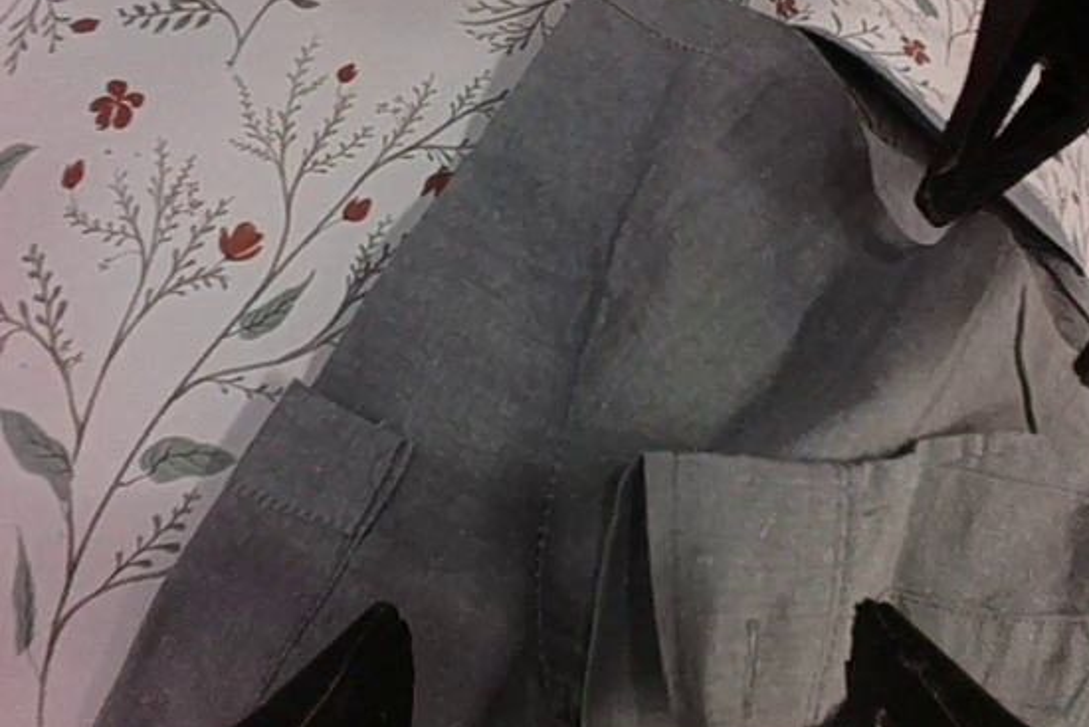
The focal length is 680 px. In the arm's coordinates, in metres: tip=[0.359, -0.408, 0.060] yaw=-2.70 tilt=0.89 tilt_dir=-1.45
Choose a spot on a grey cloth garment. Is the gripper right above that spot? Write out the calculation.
Grey cloth garment: pixel (670, 361)
Spot straight below the gripper: (571, 621)
Error right in the picture ≈ 0.022 m
Error up in the picture ≈ 0.055 m
Picture right, in the arm's axes = (cos(yaw), sin(yaw)) = (cos(-2.70), sin(-2.70)) = (-0.904, -0.427)
Picture up, in the arm's axes = (-sin(yaw), cos(yaw)) = (0.427, -0.904)
Move = error right · picture right + error up · picture up = 0.022 · (-0.904, -0.427) + 0.055 · (0.427, -0.904) = (0.004, -0.059) m
Goal = tip + move = (0.359, -0.408) + (0.004, -0.059) = (0.363, -0.467) m
Distance to move = √(0.004² + (-0.059)²) = 0.059 m
Lined up (within 0.02 m)? 0.059 ≥ 0.02, so no
